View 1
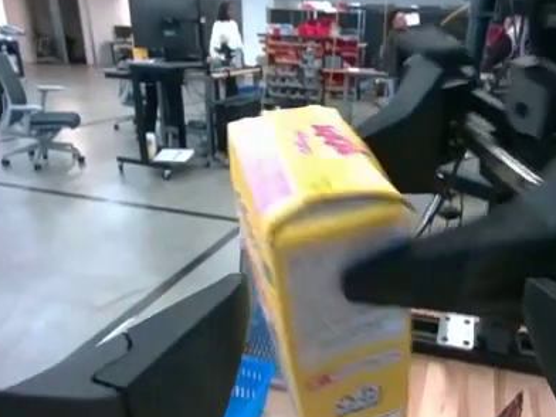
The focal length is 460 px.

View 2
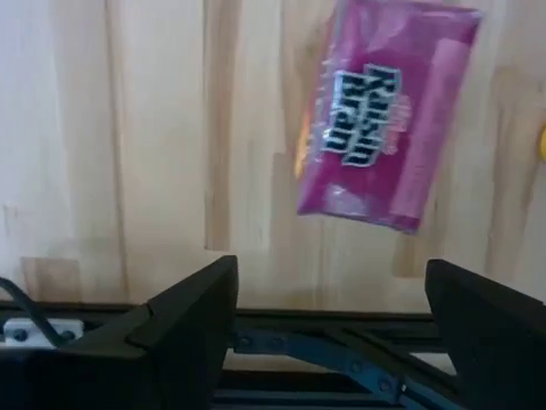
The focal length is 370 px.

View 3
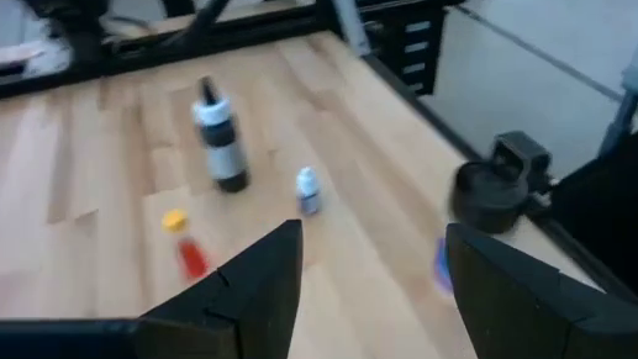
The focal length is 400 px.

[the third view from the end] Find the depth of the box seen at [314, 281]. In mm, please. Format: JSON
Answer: {"result_mm": 125}
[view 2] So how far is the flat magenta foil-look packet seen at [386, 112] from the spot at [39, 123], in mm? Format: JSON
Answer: {"result_mm": 220}
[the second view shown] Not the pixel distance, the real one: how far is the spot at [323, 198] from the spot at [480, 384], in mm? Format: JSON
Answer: {"result_mm": 65}
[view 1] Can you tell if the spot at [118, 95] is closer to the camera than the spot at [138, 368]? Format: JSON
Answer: {"result": false}
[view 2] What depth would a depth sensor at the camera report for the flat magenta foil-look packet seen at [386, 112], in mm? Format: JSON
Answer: {"result_mm": 108}
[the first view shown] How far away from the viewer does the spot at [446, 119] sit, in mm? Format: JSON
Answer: {"result_mm": 188}
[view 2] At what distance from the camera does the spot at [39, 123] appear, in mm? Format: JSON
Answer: {"result_mm": 236}
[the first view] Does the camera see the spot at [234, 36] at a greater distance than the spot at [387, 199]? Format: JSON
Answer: {"result": true}
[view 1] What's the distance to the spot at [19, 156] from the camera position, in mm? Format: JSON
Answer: {"result_mm": 4761}
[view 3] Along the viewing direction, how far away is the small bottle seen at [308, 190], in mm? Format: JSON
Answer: {"result_mm": 355}
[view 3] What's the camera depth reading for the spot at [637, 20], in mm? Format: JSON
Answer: {"result_mm": 2466}
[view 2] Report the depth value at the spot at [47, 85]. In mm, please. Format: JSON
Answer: {"result_mm": 230}
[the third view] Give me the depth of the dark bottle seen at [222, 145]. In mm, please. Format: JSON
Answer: {"result_mm": 360}
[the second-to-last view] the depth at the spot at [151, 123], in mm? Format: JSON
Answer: {"result_mm": 234}
